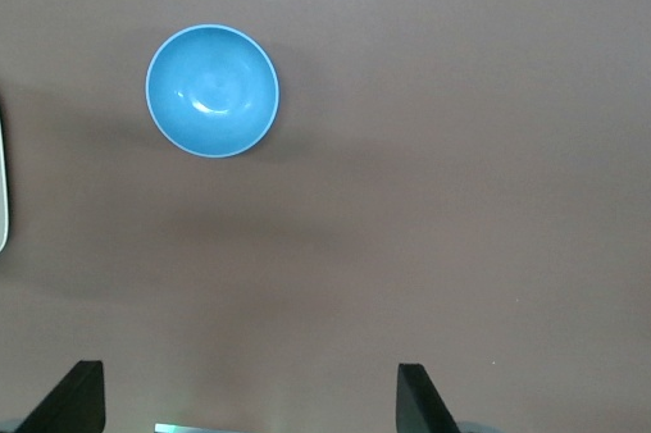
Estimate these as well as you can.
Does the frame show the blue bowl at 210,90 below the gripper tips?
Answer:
no
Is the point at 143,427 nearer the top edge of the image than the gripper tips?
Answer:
no
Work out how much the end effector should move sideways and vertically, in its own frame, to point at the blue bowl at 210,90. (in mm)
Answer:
72 millimetres to the left, then 134 millimetres up
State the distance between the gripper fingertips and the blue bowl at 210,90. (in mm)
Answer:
423 millimetres
